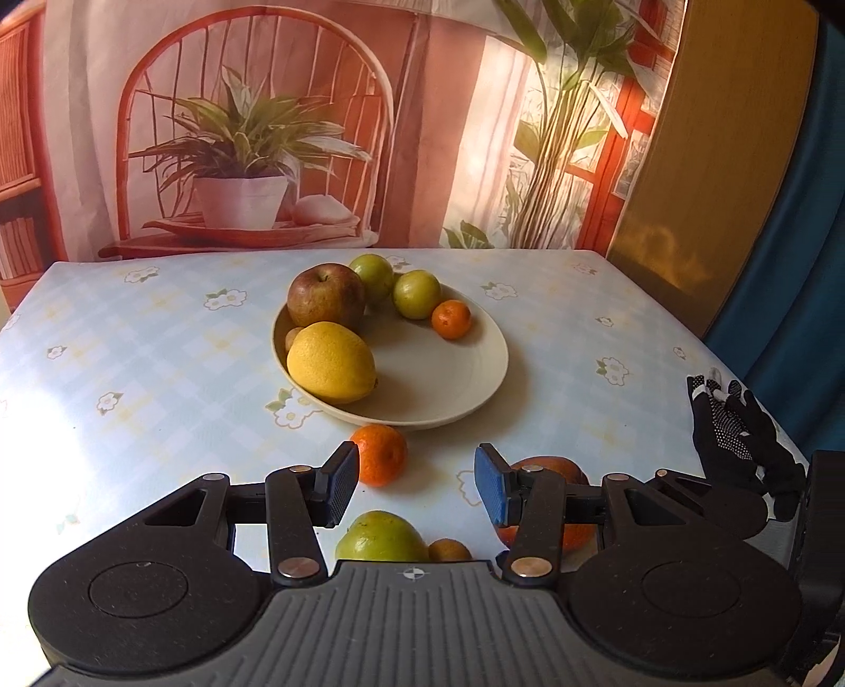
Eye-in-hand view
Question: Give me the direct distance from the plate at x=432, y=380 to the tangerine at x=450, y=318.
Answer: 6.1 cm.

Question: Jaw opening for the tangerine at x=450, y=318?
Answer: 3.5 cm.

Question: In this image, which is closer: the red apple at x=327, y=291 or the tangerine at x=450, y=318?
Answer: The red apple.

